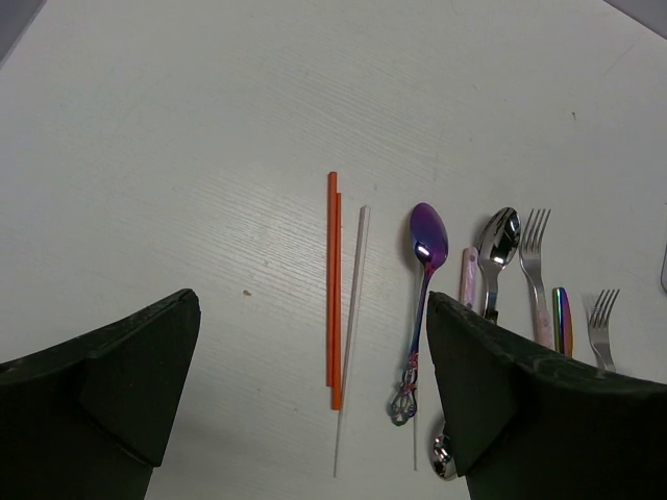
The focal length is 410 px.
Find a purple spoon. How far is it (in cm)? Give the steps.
Position in the image: (429, 242)
Edges: (410, 418), (431, 208)
Span in pixels = √((431 - 410)² + (418 - 208)²) = 211 px
True span ≈ 18.9 cm
Distance = focal length · true span / span in pixels = 410 · 18.9 / 211 = 36.7 cm
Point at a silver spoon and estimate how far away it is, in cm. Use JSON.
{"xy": [501, 234], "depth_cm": 38.0}
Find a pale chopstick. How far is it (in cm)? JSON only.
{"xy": [365, 216], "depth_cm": 37.4}
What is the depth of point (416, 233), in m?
0.366
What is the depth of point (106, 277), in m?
0.319
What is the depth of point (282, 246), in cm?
35.5
